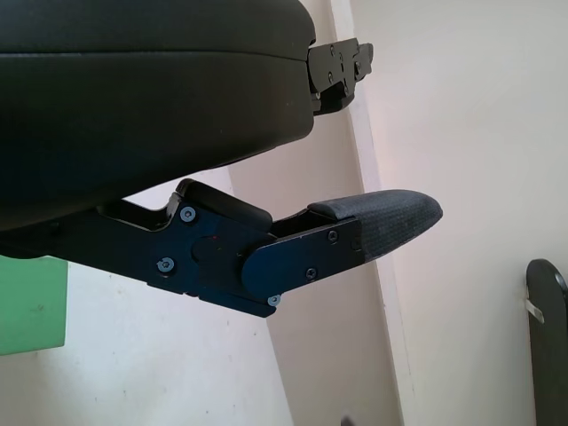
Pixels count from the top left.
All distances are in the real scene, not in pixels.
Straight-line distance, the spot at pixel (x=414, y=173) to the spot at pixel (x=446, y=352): 430 millimetres.
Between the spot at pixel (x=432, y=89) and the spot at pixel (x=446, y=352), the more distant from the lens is the spot at pixel (x=446, y=352).
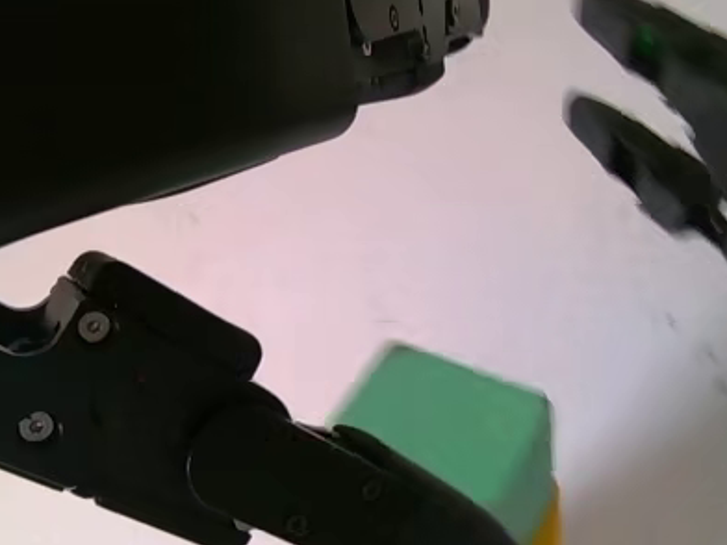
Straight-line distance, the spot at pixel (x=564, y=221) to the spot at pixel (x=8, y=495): 327 millimetres.
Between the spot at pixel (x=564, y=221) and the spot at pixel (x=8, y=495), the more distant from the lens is the spot at pixel (x=564, y=221).
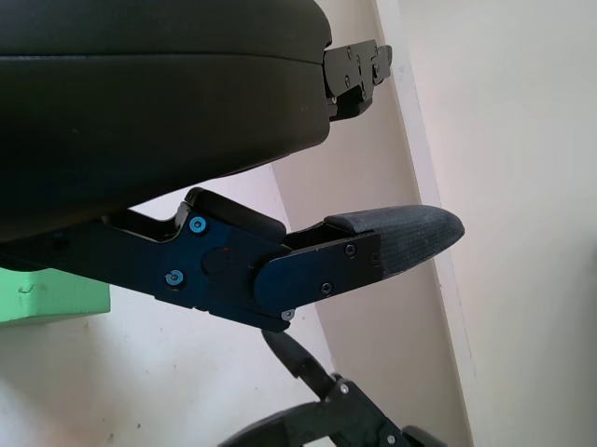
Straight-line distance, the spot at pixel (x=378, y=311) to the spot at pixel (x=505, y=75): 483 millimetres.
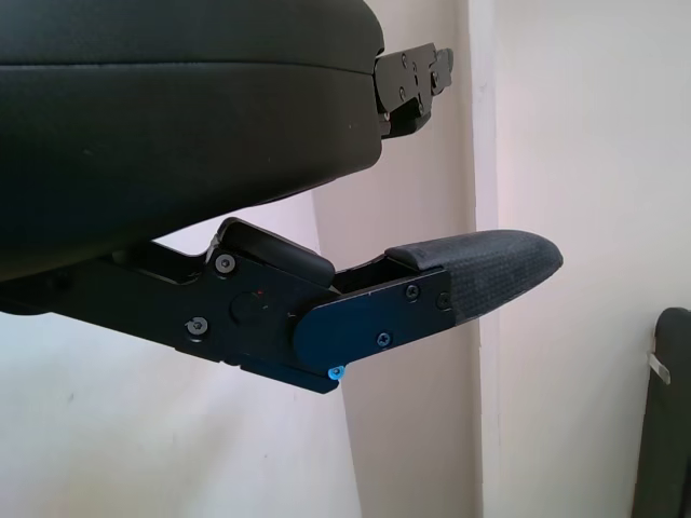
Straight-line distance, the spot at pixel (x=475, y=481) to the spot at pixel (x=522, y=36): 792 millimetres.
